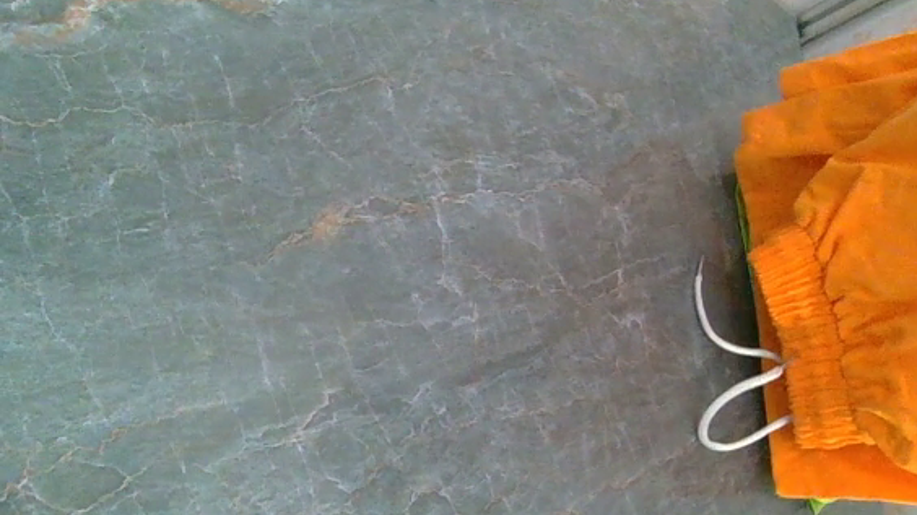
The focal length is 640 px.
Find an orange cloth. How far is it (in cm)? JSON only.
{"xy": [890, 176], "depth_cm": 39.0}
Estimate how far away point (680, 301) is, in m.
0.45
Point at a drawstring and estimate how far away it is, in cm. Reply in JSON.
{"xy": [756, 382], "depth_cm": 45.5}
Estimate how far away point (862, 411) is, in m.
0.41
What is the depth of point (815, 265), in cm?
43.0
